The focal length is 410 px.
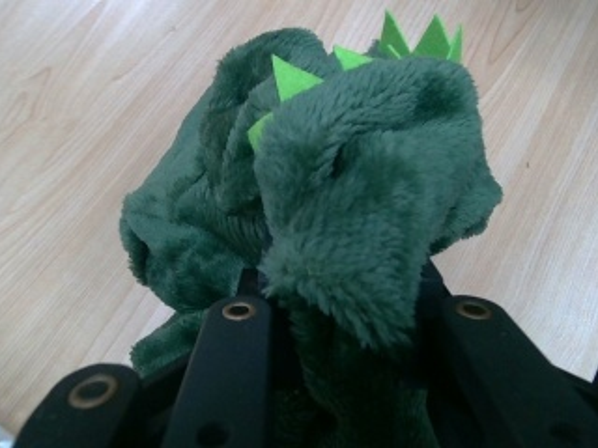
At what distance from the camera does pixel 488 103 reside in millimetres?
272

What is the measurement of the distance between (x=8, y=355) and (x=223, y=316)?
0.24 metres

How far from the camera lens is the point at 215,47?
0.955 ft

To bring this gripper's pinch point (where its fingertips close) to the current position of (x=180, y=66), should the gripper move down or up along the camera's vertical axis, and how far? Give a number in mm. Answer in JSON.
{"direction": "up", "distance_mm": 121}

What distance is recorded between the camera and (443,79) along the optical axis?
7.2cm

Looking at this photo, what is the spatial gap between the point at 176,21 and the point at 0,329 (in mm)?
241

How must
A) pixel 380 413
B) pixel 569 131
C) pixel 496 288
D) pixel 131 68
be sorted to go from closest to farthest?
pixel 380 413
pixel 496 288
pixel 569 131
pixel 131 68

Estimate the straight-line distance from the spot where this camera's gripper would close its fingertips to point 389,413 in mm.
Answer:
50

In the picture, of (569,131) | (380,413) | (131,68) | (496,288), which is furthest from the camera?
(131,68)

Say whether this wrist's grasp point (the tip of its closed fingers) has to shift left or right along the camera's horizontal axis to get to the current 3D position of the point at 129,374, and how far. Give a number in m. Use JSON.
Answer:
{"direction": "left", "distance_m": 0.034}

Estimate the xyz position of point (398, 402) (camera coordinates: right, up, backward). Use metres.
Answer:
(0.017, -0.031, -0.071)

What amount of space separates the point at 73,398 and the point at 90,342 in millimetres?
213

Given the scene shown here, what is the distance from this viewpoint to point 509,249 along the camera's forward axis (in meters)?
0.25

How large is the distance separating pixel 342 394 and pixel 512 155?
24.2cm

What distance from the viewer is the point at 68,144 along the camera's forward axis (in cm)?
27.6

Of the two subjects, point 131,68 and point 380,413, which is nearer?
point 380,413

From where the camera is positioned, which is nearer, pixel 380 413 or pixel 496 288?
pixel 380 413

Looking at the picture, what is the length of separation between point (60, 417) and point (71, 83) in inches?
11.74

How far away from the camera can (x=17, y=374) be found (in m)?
0.24

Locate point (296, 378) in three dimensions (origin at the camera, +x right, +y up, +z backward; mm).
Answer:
(-1, -29, -75)

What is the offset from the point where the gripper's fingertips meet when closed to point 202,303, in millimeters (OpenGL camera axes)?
(-35, -15, -2)

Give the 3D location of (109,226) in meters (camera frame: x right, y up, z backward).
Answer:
(-0.123, -0.002, -0.260)

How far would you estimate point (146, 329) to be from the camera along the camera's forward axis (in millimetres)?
243

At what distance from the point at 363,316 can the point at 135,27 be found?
0.31 metres

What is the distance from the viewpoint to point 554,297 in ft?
0.79

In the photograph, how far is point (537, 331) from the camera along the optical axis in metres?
0.23

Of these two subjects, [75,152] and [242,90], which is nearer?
[242,90]
